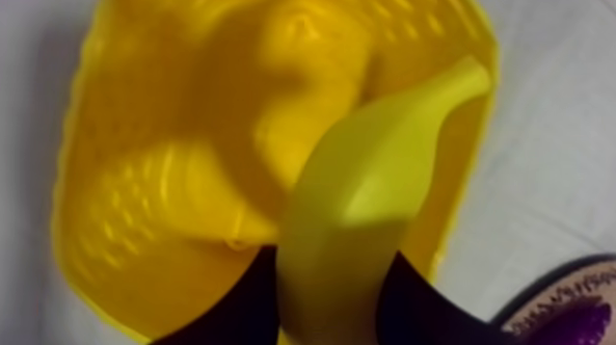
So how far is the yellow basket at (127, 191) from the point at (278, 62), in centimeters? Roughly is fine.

Roughly 13 centimeters

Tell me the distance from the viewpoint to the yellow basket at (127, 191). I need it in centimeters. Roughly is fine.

Roughly 24 centimeters

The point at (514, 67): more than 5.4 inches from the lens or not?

Yes

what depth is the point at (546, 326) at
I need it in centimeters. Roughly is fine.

Roughly 32 centimeters

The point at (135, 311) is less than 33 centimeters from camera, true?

Yes

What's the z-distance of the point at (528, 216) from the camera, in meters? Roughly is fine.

Roughly 0.31 meters

